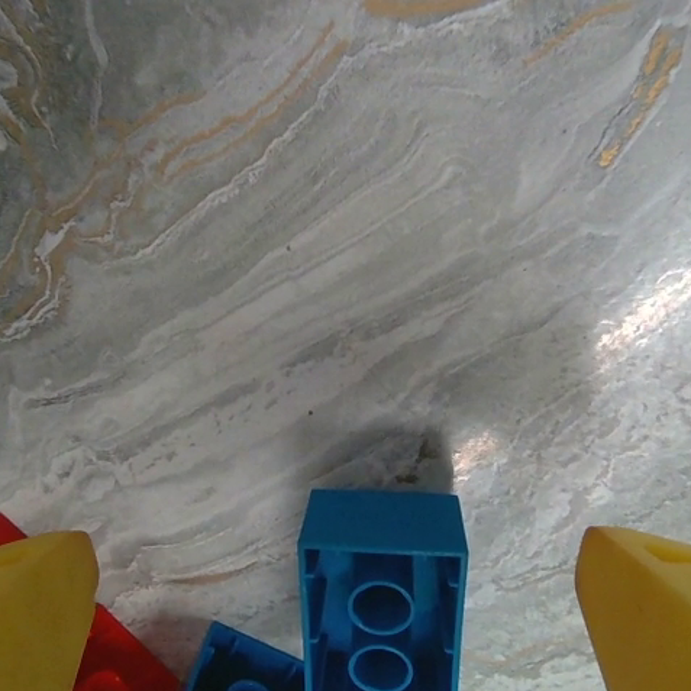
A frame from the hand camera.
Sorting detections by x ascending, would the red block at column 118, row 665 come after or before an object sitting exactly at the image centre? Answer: before
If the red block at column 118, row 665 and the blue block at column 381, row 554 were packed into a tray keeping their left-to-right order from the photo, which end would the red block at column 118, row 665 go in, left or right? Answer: left
